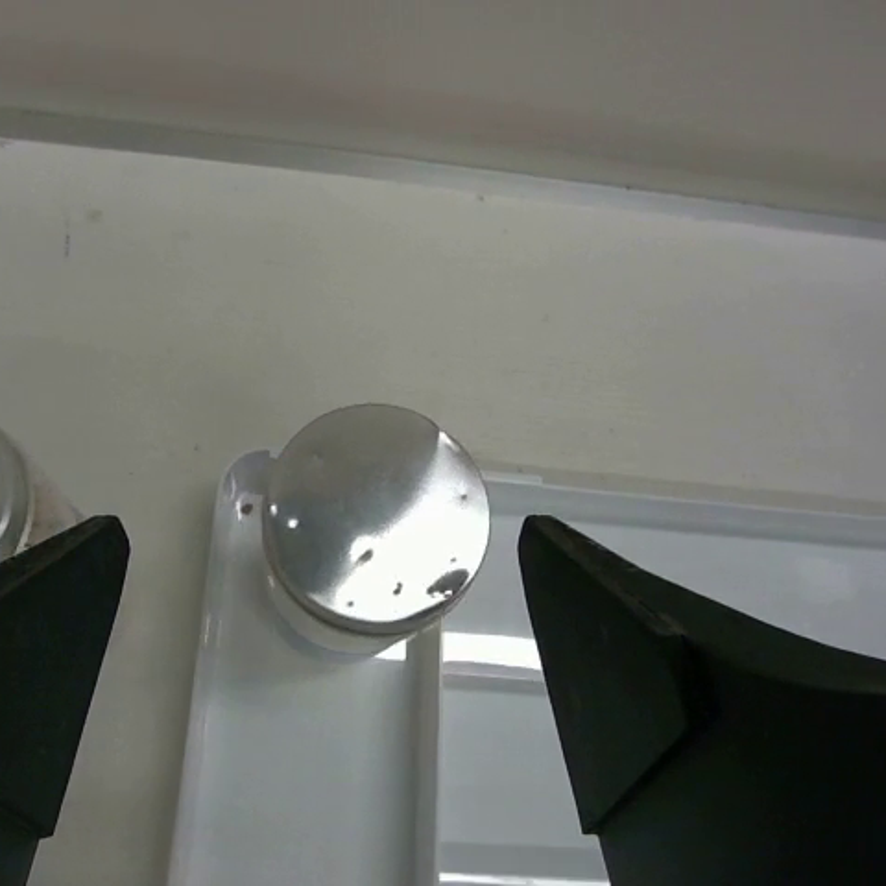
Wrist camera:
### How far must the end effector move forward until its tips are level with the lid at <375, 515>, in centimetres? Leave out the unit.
2.0

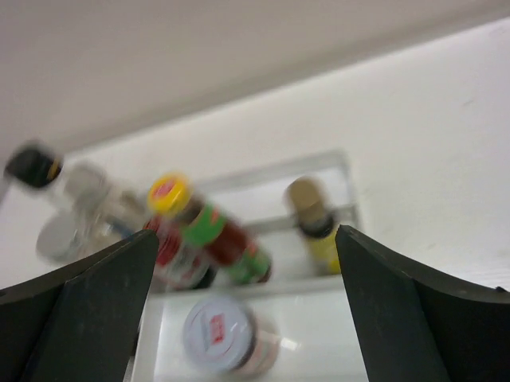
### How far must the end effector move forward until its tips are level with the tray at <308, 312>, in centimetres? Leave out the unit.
3.7

